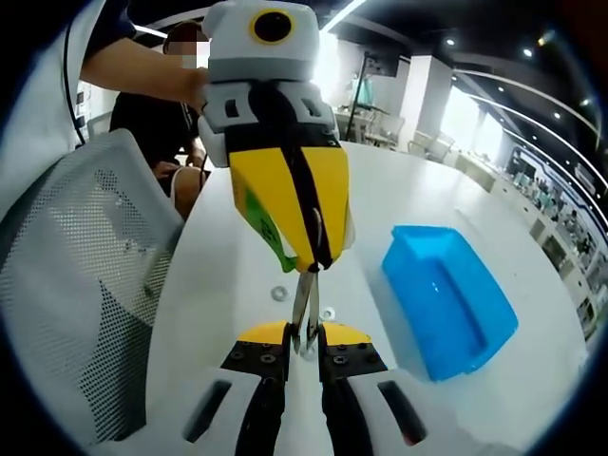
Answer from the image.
<question>Pixel (333, 90) or pixel (357, 161), which one's closer?</question>
<answer>pixel (357, 161)</answer>
<question>I'm wondering how far pixel (277, 162) is from pixel (300, 374). Use millimeters.</question>
<answer>144 millimeters</answer>
<question>Q: distance between pixel (390, 124) and pixel (187, 206)? Use millimeters.</question>
<answer>3387 millimeters</answer>
<question>distance from camera to pixel (300, 374)? Use millimeters.</question>
<answer>124 millimeters</answer>
<question>Along the viewing direction, how far away is pixel (277, 162)? Use millimeters.</question>
<answer>74 millimeters</answer>
<question>Give me the depth of pixel (187, 206). Use millimeters.</question>
<answer>574 millimeters</answer>
<question>does pixel (278, 178) sit closer to the lens than pixel (390, 124) does</question>
<answer>yes</answer>
